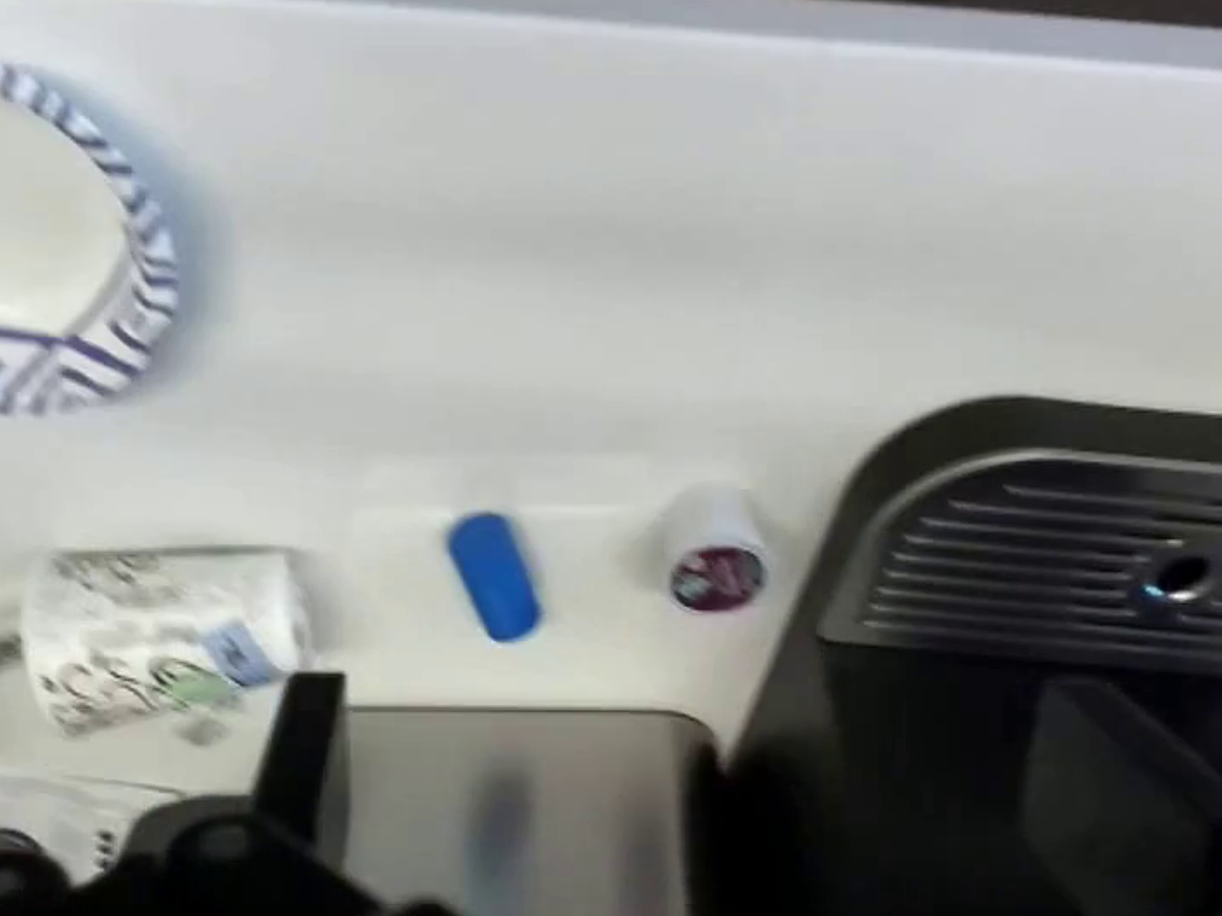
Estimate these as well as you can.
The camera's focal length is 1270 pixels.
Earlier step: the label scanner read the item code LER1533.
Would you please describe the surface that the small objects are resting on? A smooth white surface
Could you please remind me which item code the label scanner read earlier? LER1533
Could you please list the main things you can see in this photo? There is a white dish with a blue-patterned rim, a patterned white cylinder, a blue block, a small white pod with a dark red lid, a black machine with a ribbed tray, a grey panel and dark gripper parts.
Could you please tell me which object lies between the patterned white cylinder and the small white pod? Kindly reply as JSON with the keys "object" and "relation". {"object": "blue block", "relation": "between the patterned white cylinder and the small white pod"}
At what distance from the camera does the white cup located at (165, 636) appear? Answer in a sentence. The white cup located at (165, 636) is at a depth of 56.0 centimeters.
